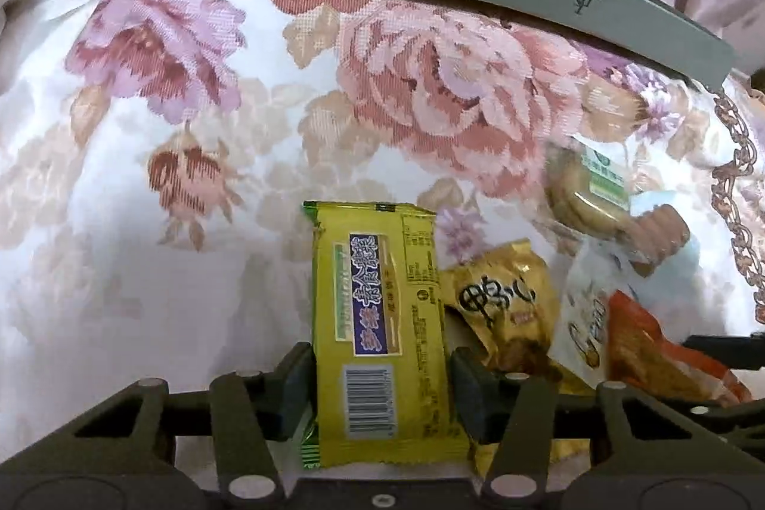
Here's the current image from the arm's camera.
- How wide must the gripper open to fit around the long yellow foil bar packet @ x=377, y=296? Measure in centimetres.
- about 4.3 centimetres
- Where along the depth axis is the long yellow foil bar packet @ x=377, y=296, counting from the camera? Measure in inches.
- about 6.0 inches
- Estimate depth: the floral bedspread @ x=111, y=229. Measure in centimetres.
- about 16.3 centimetres
